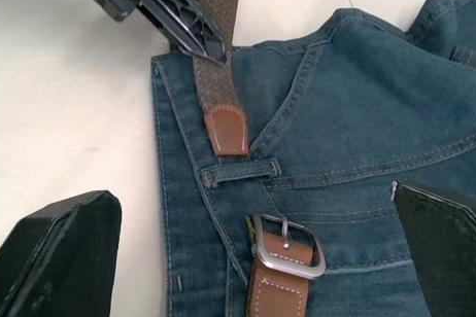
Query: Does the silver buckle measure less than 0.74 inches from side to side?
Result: no
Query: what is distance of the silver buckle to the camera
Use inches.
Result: Maybe 8.8 inches.
